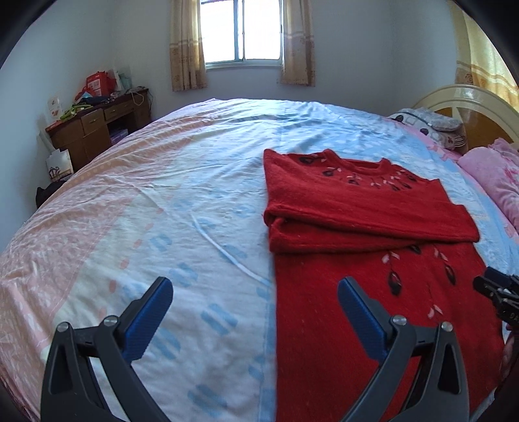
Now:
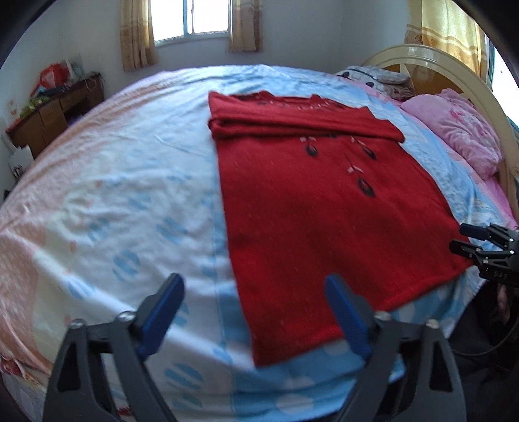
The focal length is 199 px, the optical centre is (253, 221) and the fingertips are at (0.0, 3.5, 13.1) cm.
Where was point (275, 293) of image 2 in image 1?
out of view
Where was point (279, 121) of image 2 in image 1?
[359, 225]
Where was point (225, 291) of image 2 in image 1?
out of view
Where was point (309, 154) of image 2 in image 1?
[392, 290]
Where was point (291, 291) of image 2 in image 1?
out of view
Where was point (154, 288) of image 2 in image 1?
out of view
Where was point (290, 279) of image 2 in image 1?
out of view
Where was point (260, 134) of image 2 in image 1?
[335, 251]
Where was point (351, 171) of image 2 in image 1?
[431, 316]
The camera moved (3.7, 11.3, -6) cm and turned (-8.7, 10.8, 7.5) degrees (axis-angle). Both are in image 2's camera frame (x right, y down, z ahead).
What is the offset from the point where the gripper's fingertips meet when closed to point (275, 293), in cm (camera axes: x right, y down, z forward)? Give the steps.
In image 1: out of view, so can't triangulate
Depth: about 13.9 cm
Right of the camera: about 1.6 cm
Down from the camera: about 5.2 cm
Offset = (right, down, depth) - fingertips = (1.6, 5.2, 13.9) - (0.0, 3.5, 13.1) = (1.6, 1.7, 0.8) cm
Between the fingers? no
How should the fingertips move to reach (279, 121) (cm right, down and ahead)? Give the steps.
In image 1: (359, 225)
Lens distortion: too large to triangulate
Depth: about 27.3 cm
Right of the camera: about 3.9 cm
Down from the camera: about -15.2 cm
Offset = (right, down, depth) - fingertips = (3.9, -15.2, 27.3) - (0.0, 3.5, 13.1) = (3.9, -18.7, 14.2) cm
Between the fingers? no
